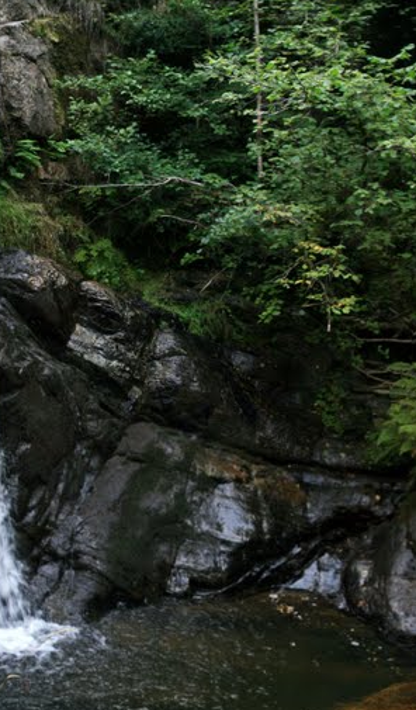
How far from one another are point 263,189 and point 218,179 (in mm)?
535

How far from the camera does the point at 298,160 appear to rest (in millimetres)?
8475

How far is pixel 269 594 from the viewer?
8.32 meters

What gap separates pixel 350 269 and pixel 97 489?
11.5 feet

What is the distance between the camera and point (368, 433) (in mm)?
8885

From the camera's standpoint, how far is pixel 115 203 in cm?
1003

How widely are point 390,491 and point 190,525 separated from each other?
1.94m

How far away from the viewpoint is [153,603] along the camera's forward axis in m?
7.95

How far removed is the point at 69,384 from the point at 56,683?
3136mm

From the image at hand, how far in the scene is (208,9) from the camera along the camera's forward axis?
10375mm

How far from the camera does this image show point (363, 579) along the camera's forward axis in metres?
8.10

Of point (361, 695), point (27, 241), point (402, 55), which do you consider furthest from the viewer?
point (27, 241)

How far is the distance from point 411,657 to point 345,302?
9.83 ft

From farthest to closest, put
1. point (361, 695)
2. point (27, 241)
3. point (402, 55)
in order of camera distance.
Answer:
point (27, 241)
point (402, 55)
point (361, 695)

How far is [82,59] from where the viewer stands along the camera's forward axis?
34.9 ft

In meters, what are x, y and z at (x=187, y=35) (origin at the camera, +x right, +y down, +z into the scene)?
(-0.24, -3.69, 10.69)

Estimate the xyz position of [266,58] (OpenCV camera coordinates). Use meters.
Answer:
(0.61, -3.16, 9.91)

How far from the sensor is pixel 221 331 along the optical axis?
971 cm

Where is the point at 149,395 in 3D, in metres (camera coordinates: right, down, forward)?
(-0.58, 0.40, 9.12)

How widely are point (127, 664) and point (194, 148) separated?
578cm

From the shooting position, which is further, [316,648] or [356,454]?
[356,454]

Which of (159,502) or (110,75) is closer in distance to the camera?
(159,502)
